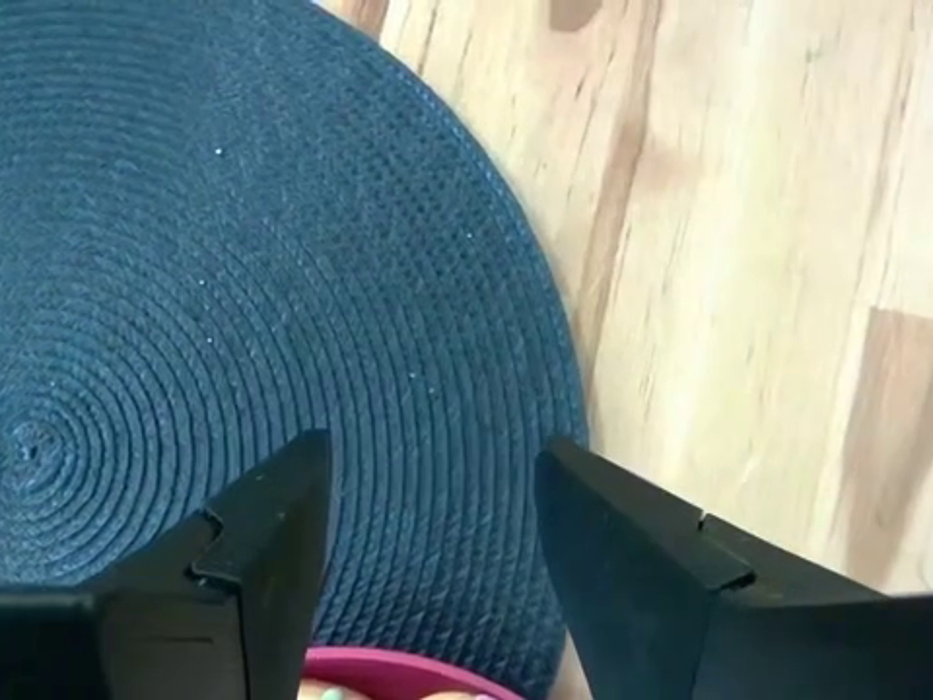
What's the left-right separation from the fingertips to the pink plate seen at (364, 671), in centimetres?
left 1.6 centimetres
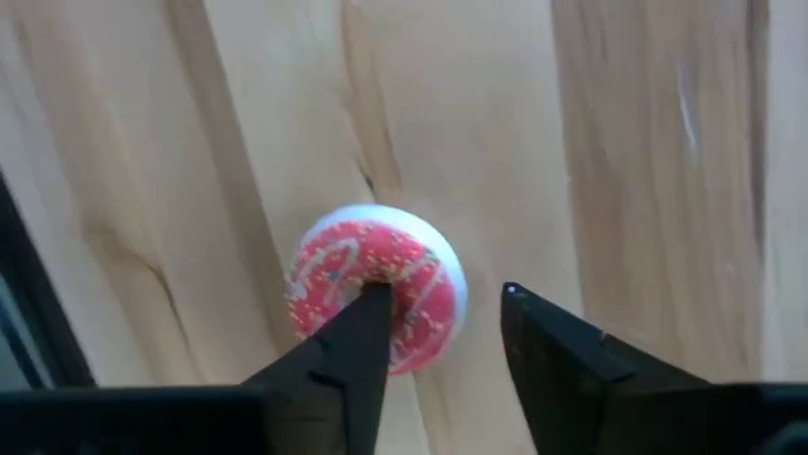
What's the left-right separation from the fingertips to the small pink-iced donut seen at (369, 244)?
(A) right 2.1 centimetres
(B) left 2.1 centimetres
(B) left 2.1 centimetres
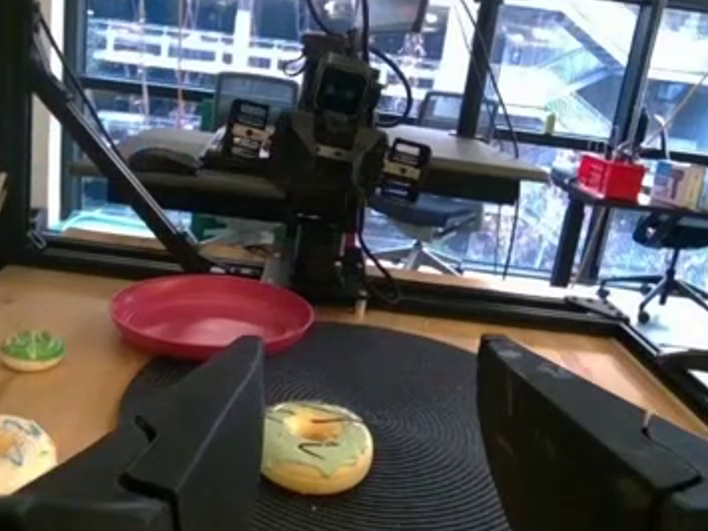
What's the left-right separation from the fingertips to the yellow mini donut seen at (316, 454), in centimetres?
left 1.1 centimetres
